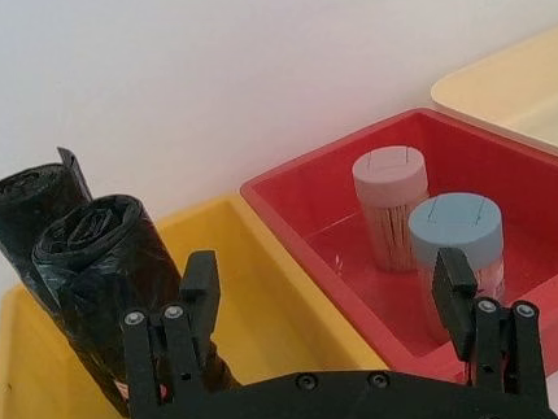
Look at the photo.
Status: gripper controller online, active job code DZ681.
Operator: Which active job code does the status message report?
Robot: The active job code is DZ681.
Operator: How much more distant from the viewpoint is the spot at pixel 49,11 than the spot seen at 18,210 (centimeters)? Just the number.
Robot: 13.6
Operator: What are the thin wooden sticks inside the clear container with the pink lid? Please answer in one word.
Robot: Toothpicks
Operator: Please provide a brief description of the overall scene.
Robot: A black two-fingered gripper is positioned above a yellow bin and a red bin placed side by side. The yellow bin holds two rolls of black plastic, while the red bin holds two small lidded containers. A cream-coloured bin is partly visible at the right, and a plain pale wall forms the background.
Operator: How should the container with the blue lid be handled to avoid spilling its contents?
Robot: Keep it upright and closed.
